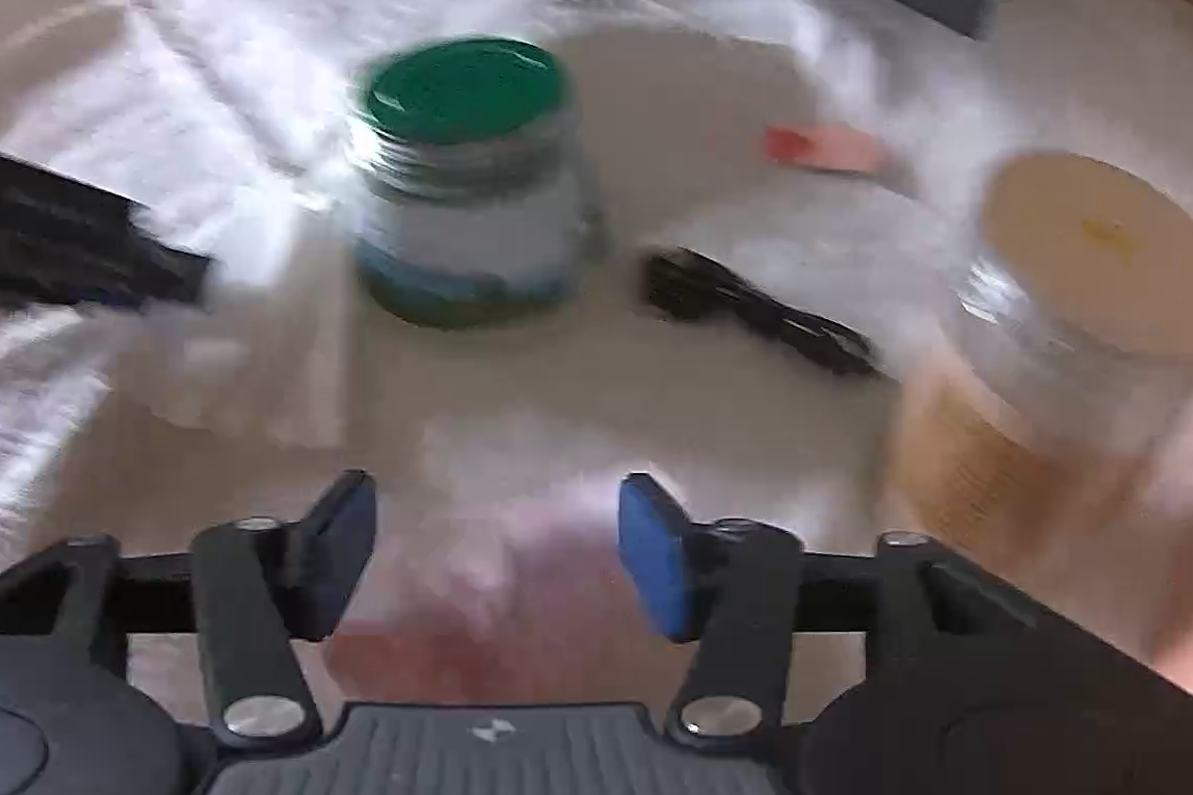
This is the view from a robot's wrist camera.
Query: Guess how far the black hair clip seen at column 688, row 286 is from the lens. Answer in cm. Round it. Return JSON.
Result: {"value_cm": 26}
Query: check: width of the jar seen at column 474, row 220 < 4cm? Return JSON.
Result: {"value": false}
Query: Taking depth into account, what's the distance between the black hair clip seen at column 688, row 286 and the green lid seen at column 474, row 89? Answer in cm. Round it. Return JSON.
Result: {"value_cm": 10}
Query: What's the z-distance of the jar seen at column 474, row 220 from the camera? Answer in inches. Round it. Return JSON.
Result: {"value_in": 9}
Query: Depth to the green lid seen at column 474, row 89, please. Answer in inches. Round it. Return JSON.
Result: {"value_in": 9}
